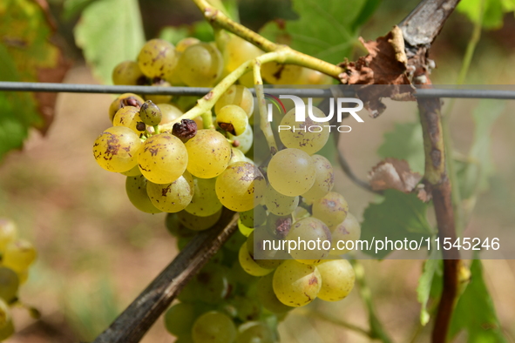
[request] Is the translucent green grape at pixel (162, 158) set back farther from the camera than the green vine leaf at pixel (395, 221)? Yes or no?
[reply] no
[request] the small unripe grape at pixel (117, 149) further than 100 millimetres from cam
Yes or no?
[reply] yes
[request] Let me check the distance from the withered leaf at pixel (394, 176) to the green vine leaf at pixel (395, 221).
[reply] ~23 millimetres
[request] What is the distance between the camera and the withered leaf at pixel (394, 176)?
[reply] ~245 millimetres
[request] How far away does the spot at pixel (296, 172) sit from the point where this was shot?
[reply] ~197 millimetres
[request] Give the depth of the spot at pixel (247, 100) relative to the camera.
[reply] ~225 millimetres
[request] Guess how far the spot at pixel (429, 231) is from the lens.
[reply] ~254 millimetres
